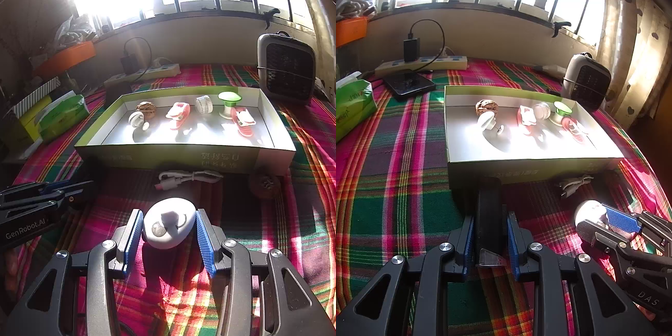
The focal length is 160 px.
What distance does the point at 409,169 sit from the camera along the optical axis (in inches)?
5.40

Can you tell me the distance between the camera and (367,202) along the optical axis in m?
0.104

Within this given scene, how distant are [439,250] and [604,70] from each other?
16.88 inches

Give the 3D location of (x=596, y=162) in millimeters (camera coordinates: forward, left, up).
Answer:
(170, -112, 7)

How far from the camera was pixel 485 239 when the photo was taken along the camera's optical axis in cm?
9.4

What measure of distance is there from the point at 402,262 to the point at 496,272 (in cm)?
7.2

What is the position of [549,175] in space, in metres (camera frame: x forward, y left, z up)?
(0.159, -0.046, -0.008)

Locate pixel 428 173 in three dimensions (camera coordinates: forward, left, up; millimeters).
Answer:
(140, 72, -5)

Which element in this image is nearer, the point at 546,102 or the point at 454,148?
the point at 454,148

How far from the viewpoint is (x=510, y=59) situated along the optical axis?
0.498 metres

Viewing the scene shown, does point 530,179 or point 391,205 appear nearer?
point 391,205

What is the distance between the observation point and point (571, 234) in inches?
5.38

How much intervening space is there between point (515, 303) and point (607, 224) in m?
0.113

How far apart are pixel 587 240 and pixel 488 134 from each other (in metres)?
0.161

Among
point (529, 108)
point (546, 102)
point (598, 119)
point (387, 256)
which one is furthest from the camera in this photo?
point (598, 119)

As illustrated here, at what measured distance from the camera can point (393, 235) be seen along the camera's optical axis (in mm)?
96

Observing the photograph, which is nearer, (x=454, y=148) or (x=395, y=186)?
(x=395, y=186)

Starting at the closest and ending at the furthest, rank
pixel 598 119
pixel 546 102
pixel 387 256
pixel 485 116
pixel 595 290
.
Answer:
pixel 595 290 → pixel 387 256 → pixel 485 116 → pixel 546 102 → pixel 598 119

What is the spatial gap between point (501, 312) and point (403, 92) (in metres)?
0.322

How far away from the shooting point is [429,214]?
0.384ft

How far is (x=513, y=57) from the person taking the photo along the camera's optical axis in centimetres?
49.3

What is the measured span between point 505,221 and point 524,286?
0.056 metres

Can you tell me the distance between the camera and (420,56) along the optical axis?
377 mm
